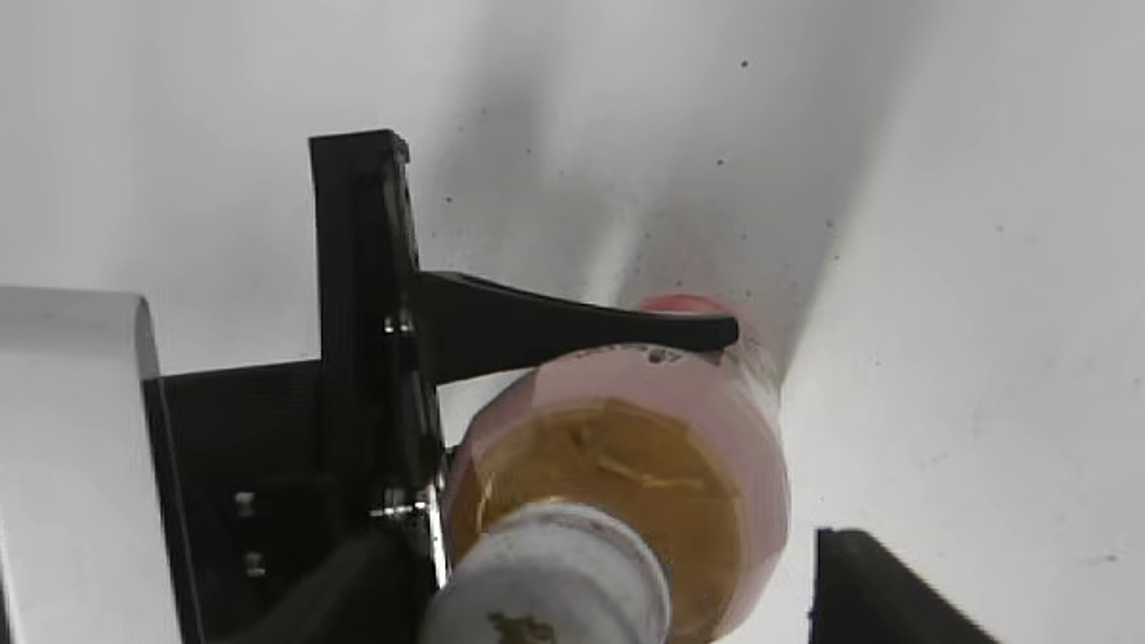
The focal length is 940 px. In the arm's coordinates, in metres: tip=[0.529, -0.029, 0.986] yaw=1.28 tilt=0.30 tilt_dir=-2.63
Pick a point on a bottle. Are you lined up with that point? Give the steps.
Bottle: pixel (629, 480)
Spot straight below the gripper: (607, 603)
Gap right in the picture ≈ -0.001 m
Gap up in the picture ≈ 0.009 m
Picture right, in the arm's axes = (cos(yaw), sin(yaw)) = (cos(1.28), sin(1.28)) = (0.287, 0.958)
Picture up, in the arm's axes = (-sin(yaw), cos(yaw)) = (-0.958, 0.287)
Move = gap right × picture right + gap up × picture up = -0.001 × (0.287, 0.958) + 0.009 × (-0.958, 0.287) = (-0.009, 0.002) m
New position = tip + move = (0.529, -0.029) + (-0.009, 0.002) = (0.520, -0.027) m
Length of the move = √((-0.009)² + 0.002²) = 0.009 m
Lined up (within 0.02 m)? 0.009 < 0.02, so yes
